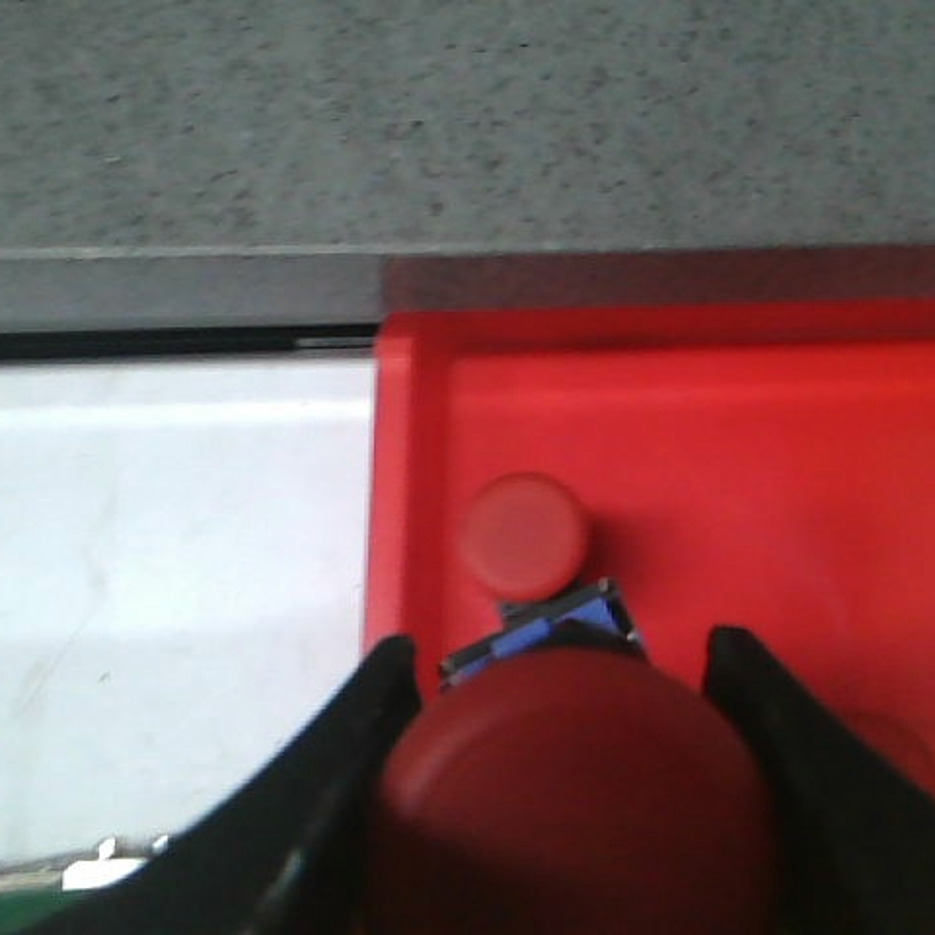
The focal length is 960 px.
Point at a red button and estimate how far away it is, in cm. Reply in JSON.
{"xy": [575, 789], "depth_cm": 7.6}
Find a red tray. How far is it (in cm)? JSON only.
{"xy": [916, 507], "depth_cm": 35.5}
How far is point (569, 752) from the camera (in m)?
0.077
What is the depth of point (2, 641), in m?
0.340
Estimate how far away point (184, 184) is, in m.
0.295
